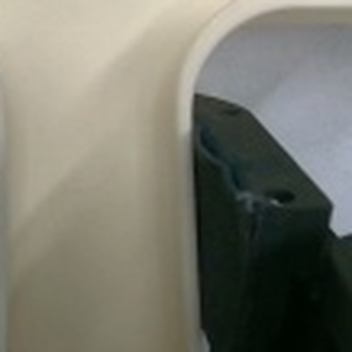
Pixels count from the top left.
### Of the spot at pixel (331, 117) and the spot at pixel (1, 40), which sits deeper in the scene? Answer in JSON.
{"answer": "spot at pixel (331, 117)"}

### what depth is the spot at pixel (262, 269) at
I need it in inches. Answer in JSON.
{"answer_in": 2.8}

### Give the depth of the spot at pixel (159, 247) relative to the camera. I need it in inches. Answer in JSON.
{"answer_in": 3.8}

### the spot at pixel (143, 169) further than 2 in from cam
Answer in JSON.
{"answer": true}

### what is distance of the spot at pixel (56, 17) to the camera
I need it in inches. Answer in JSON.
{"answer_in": 3.8}

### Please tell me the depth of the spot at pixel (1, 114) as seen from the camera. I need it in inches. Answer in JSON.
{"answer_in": 3.3}

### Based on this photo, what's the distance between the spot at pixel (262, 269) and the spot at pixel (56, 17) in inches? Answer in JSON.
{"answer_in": 1.9}

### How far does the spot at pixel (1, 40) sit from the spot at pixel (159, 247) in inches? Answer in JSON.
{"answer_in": 1.4}

